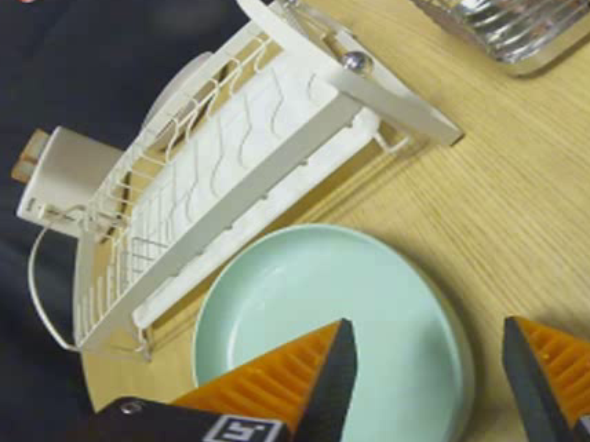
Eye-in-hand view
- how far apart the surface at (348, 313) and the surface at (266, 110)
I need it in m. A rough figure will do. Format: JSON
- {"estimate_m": 0.24}
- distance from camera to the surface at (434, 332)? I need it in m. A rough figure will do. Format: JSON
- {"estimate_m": 0.20}
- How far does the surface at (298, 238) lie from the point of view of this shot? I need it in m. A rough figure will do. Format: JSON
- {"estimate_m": 0.27}
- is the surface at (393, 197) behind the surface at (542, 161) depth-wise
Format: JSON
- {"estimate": true}
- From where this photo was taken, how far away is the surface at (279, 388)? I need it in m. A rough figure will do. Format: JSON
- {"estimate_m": 0.11}
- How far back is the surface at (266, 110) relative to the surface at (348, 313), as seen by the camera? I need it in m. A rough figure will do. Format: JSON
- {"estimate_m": 0.16}
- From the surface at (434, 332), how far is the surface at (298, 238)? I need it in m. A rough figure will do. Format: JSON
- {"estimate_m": 0.11}
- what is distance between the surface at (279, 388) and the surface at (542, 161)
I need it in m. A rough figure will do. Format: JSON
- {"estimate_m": 0.18}
